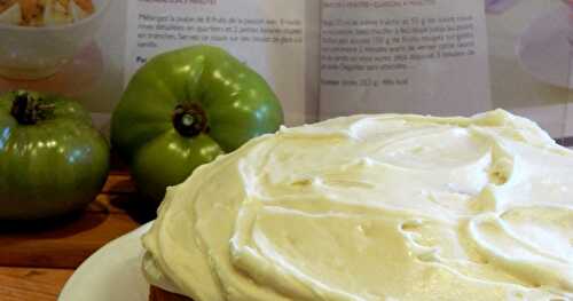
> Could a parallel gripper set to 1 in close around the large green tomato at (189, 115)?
No
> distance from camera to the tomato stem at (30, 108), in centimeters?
That's 55.4 cm.
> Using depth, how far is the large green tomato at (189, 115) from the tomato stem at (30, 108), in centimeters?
About 7.6 cm apart.
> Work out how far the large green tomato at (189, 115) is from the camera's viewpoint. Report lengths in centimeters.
Looks like 56.4 cm.
